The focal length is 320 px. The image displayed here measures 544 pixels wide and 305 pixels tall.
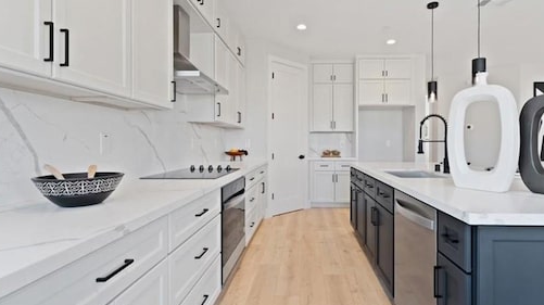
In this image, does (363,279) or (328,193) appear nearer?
(363,279)

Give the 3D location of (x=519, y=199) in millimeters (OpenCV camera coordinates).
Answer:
(1027, 194, 1245)

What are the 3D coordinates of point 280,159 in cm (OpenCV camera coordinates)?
(16, 10, 510)

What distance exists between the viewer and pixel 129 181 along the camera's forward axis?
2.14 metres

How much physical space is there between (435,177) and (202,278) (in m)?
1.75

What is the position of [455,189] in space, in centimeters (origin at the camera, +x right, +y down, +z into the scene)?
(93, 19, 155)

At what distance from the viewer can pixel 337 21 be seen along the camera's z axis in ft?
13.1

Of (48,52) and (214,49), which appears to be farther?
(214,49)

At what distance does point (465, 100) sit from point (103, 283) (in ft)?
5.77

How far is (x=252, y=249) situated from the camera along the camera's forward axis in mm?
3483

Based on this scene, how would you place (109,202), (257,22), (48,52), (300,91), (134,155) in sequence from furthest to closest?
(300,91) > (257,22) > (134,155) > (109,202) > (48,52)

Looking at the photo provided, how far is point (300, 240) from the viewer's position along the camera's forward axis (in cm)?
376

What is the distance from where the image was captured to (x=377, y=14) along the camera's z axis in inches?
149

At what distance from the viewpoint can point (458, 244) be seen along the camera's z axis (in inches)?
45.0

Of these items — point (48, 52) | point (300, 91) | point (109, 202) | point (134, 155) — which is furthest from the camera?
point (300, 91)

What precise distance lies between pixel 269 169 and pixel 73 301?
4.12 metres

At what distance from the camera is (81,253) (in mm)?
840

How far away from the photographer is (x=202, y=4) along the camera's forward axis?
2.68 m

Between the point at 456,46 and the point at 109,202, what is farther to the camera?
the point at 456,46

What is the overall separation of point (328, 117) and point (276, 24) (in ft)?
6.90

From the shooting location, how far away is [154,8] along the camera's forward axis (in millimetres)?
1838

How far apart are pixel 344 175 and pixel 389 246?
11.1 feet

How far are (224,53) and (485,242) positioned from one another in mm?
3113
